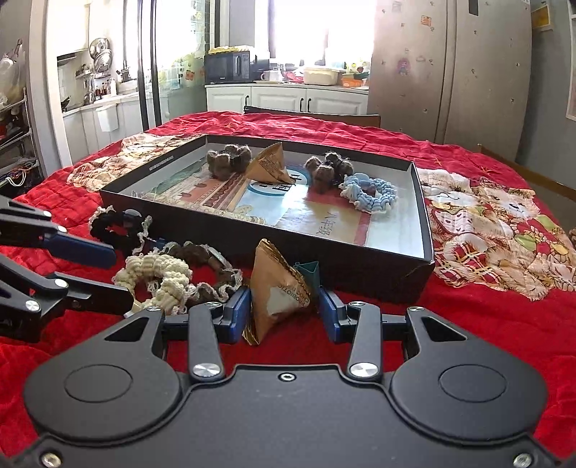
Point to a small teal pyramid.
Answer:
(308, 272)

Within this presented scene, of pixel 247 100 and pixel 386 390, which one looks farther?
pixel 247 100

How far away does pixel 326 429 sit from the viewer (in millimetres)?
37

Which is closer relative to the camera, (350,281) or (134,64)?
(350,281)

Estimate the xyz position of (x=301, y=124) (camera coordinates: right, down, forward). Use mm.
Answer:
(35, -242, 601)

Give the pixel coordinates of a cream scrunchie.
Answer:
[160, 274]

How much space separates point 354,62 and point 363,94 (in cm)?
38.4

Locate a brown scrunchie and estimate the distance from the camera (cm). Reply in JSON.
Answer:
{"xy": [202, 259], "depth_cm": 20.4}

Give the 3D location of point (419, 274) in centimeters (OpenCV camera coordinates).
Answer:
(8.7, 3.1, 15.8)

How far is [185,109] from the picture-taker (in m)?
2.036

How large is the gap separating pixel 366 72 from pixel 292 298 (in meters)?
1.964

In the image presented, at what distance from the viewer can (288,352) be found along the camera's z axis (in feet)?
0.480

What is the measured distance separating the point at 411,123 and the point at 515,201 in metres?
1.080

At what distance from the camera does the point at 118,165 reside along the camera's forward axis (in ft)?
1.374

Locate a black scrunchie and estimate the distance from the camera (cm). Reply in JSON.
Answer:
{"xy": [119, 225], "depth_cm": 22.0}

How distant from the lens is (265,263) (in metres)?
0.144

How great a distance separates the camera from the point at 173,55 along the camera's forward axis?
5.705 feet

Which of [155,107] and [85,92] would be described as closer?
[155,107]

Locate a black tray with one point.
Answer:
(418, 212)

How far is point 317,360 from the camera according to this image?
5.57 inches

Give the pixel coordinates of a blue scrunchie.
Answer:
(369, 193)

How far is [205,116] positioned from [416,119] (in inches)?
42.58

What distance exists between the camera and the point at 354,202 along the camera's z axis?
273mm
